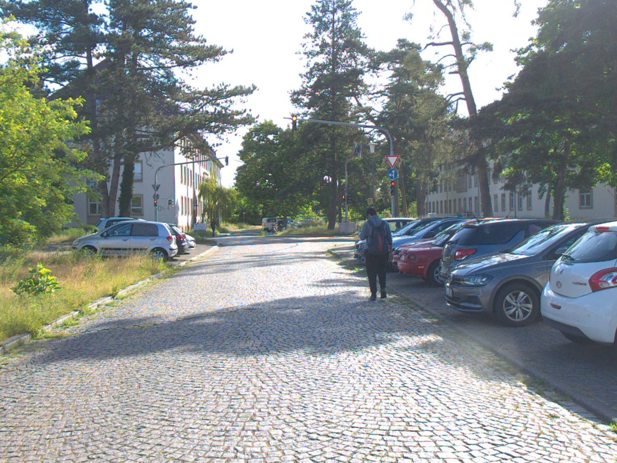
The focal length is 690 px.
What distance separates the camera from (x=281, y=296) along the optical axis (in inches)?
534

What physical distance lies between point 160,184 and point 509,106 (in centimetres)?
5230

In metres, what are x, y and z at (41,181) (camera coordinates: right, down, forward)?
(-9.45, -1.69, 23.97)

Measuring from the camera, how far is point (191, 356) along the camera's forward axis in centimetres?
756

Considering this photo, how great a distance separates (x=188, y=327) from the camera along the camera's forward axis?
9.83 metres

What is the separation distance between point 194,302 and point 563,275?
23.6 ft

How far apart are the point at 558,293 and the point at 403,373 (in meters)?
2.37

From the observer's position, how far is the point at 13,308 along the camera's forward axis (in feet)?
34.8

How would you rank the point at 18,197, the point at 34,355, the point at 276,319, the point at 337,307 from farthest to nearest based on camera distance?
the point at 18,197 > the point at 337,307 > the point at 276,319 > the point at 34,355

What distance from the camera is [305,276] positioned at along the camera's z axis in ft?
59.6

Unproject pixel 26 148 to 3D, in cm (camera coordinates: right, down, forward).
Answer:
(-934, -264, 2241)

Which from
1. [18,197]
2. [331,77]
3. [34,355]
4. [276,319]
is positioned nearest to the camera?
[34,355]

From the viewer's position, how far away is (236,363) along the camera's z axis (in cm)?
736

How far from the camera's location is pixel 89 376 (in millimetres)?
6924

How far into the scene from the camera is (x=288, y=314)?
35.9ft

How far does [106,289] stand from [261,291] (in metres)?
3.30

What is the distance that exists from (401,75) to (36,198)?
45.3 metres

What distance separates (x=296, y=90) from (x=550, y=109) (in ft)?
154

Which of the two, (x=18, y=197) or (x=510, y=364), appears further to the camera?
(x=18, y=197)

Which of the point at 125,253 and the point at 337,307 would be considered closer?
the point at 337,307

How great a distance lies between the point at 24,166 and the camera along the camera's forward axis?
23.0 m

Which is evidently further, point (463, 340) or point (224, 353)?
point (463, 340)

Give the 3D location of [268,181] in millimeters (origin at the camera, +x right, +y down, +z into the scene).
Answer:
(-4692, -5510, 79527)
